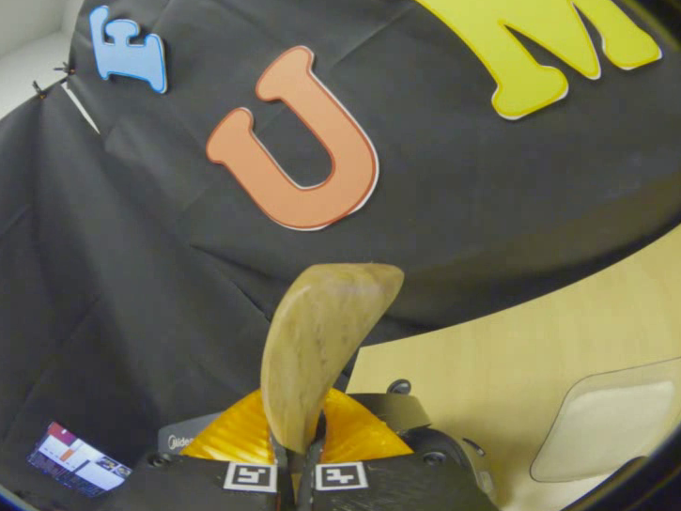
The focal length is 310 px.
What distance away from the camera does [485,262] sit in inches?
20.96

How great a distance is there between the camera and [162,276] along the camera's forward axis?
29.39 inches

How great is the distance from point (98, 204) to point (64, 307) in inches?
15.25

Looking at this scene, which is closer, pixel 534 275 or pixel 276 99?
pixel 276 99

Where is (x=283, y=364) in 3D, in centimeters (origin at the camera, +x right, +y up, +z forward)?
(-1.6, -3.6, 8.4)

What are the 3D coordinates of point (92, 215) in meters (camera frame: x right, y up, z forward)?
(-0.720, 0.148, 0.692)

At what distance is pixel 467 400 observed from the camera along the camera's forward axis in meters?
0.452

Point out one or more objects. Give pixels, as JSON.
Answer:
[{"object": "clear lidded tray", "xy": [615, 420]}]

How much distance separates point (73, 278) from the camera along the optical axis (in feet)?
2.170

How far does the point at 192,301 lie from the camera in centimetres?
77.7

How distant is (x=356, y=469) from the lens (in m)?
0.065

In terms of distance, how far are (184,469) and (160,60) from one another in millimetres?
740

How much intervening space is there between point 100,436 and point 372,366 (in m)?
0.986

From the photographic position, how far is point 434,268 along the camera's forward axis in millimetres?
585

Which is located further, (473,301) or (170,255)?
(170,255)

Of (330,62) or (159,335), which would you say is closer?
(330,62)

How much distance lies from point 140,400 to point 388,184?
1019mm

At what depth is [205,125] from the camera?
54.5 centimetres
